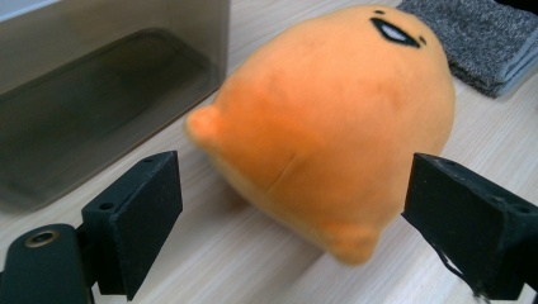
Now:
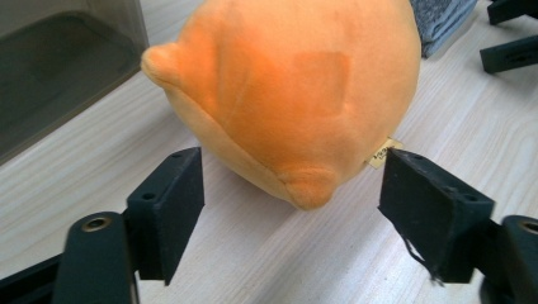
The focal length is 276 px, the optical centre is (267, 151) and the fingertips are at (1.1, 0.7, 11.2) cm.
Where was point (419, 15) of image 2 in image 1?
[489, 54]
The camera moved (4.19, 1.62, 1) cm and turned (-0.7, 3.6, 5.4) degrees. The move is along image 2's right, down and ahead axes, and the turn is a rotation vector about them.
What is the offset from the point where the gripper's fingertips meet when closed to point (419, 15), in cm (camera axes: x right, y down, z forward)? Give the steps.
Match in image 1: (489, 54)
Lens distortion: small
Without the rotation = (489, 54) rotated by (0.7, -3.6, -5.4) degrees = (453, 36)
Disparity in x = 453 − 419 = 34 px
Pixels from centre = 453 − 267 = 186 px
Depth = (focal length × move right − pixels from centre × move ahead) ÷ disparity = (276 × 4.19 − 186 × 1) ÷ 34 = (1156.44 − 186) ÷ 34 = 970.44 ÷ 34 = 28.5 cm
Right of the camera ≈ 15.8 cm
Down from the camera ≈ -14.2 cm
From the fingertips = (right, down, depth) − fingertips = (15.8, -14.2, 28.5) − (1.1, 0.7, 11.2) = (14.7, -14.9, 17.3) cm
Between the fingers? no
